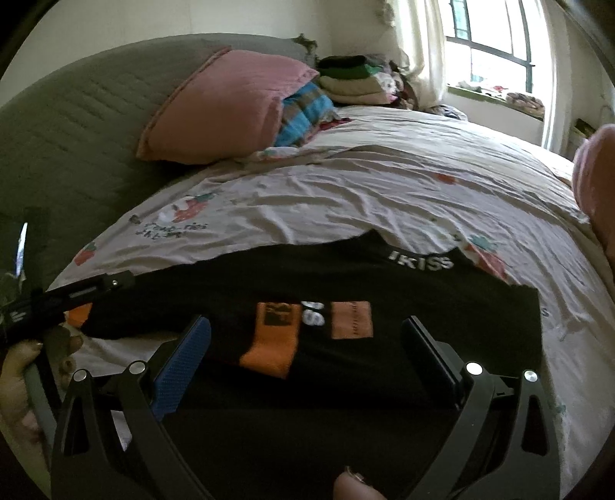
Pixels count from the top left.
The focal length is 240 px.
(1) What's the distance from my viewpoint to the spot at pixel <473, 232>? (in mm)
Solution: 329 mm
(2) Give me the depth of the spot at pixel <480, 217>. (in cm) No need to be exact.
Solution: 35 cm
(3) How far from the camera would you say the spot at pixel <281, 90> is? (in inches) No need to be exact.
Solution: 24 in
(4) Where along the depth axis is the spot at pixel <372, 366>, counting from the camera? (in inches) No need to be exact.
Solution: 7 in
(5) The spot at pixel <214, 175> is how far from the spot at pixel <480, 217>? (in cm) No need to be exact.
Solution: 63 cm
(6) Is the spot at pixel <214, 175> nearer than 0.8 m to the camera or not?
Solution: Yes
